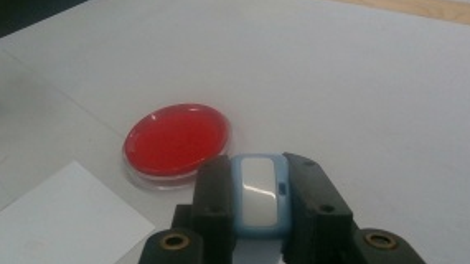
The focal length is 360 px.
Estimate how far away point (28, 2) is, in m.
1.086
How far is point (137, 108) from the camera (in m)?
0.319
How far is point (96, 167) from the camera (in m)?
0.270
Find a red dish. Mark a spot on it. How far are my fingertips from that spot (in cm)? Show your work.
Where the fingertips would meet: at (252, 185), depth: about 11.2 cm
Red dish: at (177, 142), depth: about 25.6 cm
Ahead = object depth - fingertip depth = 25.6 - 11.2 = 14.4 cm
Right of the fingertips: about -4.2 cm
Down from the fingertips: about -2.2 cm
Total distance = sqrt(ahead^2 + right^2 + down^2) = sqrt(14.4^2 + (-4.2)^2 + (-2.2)^2) = 15.2 cm
